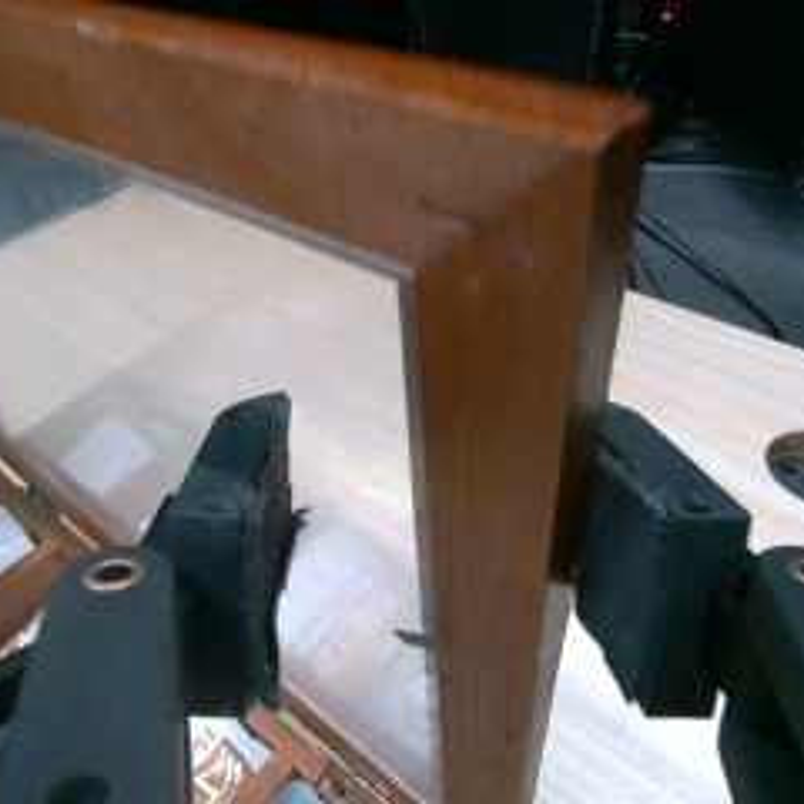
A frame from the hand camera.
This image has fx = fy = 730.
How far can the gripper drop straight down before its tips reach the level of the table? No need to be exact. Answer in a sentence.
I'd estimate 187 mm.
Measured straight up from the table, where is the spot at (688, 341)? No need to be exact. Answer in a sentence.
It's 0 mm up.
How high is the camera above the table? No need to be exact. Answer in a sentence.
The camera is at 268 mm.
